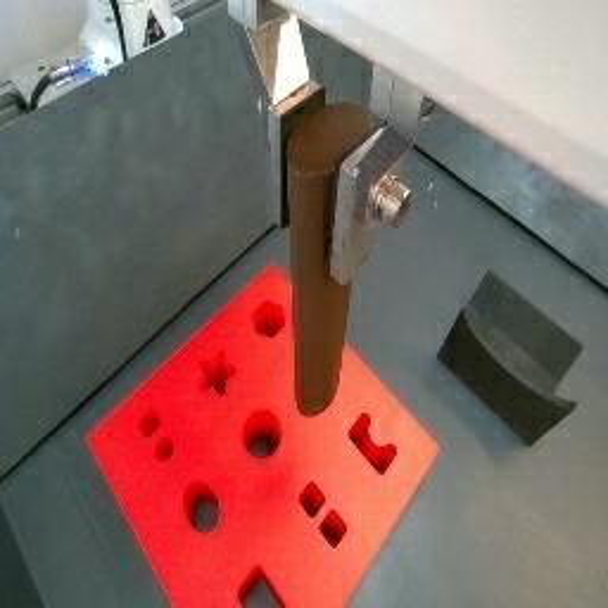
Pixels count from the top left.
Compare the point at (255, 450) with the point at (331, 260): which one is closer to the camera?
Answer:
the point at (331, 260)
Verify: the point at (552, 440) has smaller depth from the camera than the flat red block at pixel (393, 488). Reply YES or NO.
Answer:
NO
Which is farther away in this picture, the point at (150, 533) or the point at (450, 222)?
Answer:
the point at (450, 222)
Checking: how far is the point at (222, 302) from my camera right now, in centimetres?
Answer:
approx. 46.6 centimetres
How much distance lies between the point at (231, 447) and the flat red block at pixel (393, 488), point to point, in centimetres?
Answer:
approx. 14.7 centimetres
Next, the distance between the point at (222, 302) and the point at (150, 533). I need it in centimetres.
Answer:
approx. 21.9 centimetres
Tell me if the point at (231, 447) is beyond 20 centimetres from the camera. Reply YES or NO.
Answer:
YES
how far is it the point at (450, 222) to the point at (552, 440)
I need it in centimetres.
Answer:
approx. 25.4 centimetres
